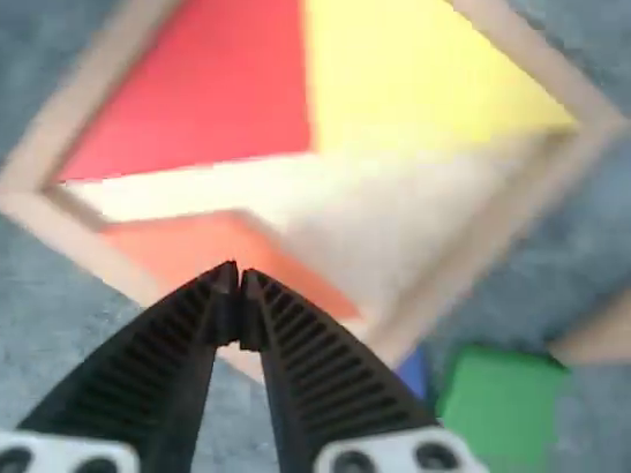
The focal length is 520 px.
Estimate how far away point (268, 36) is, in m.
0.132
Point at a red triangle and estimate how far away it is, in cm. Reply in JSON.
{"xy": [216, 92], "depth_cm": 13.6}
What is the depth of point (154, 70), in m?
0.136
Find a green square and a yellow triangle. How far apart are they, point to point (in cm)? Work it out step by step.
Green square: pixel (497, 400), depth ≈ 15.8 cm
Yellow triangle: pixel (405, 77), depth ≈ 13.5 cm
Gap in the image plane ≈ 9.8 cm
Depth gap = 15.8 − 13.5 = 2.3 cm
Total distance = √(gap in the image plane² + depth gap²) = √(9.8² + 2.3²) = 10.1 cm
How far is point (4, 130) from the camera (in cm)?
14.6
